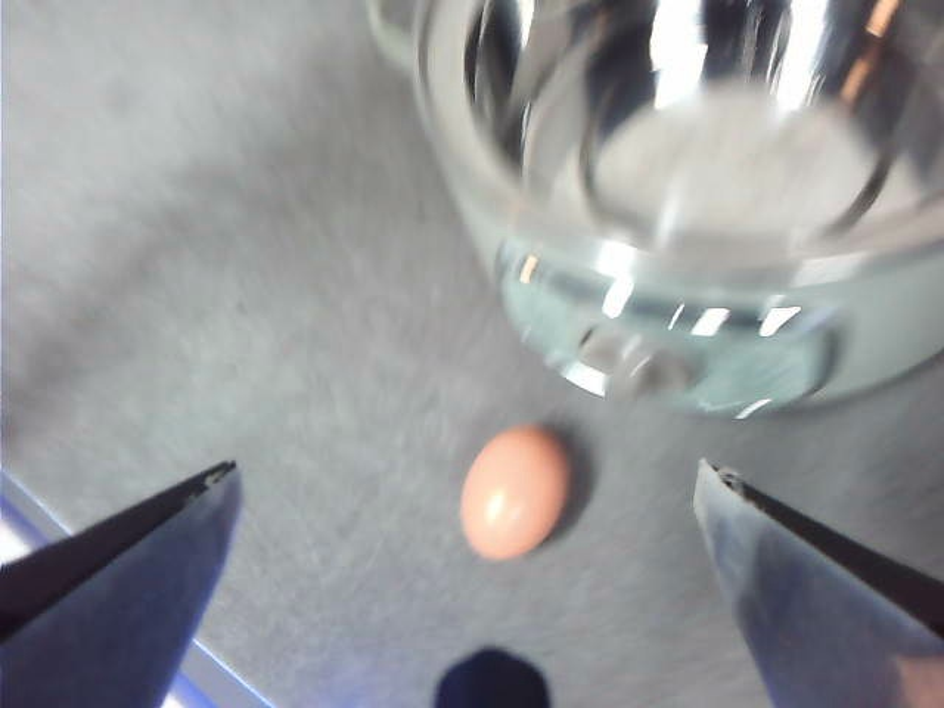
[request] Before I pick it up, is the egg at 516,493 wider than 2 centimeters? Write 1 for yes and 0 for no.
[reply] 1
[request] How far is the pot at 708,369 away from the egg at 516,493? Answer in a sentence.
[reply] Between the pot at 708,369 and the egg at 516,493, the distance is 9.5 centimeters.
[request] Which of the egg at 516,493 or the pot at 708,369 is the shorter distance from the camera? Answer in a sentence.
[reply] Weighing the egg at 516,493 against the pot at 708,369 for camera distance, the nearer is the pot.
